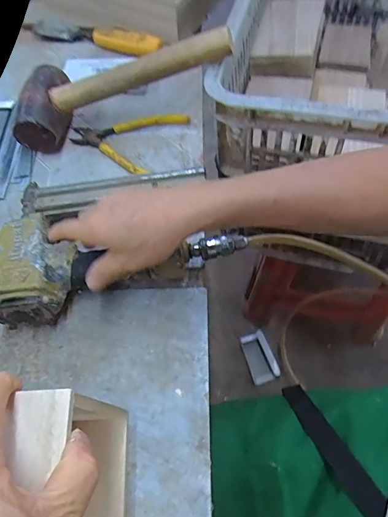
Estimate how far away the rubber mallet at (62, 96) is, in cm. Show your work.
Edges: (17, 142), (224, 26)
Real span ≈ 29.3 cm
Span in the image = √((224 − 17)² + (142 − 26)²) = 237 px
Focal length ≈ 380 px
Depth = focal length × real span ÷ span in the image = 380 × 29.3 ÷ 237 = 47.0 cm
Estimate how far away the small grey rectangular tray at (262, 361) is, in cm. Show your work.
Edges: (250, 333), (268, 382)
Real span ≈ 13.6 cm
Span in the image = √((268 − 250)² + (382 − 333)²) = 52 px
Depth = focal length × real span ÷ span in the image = 380 × 13.6 ÷ 52 = 99.4 cm
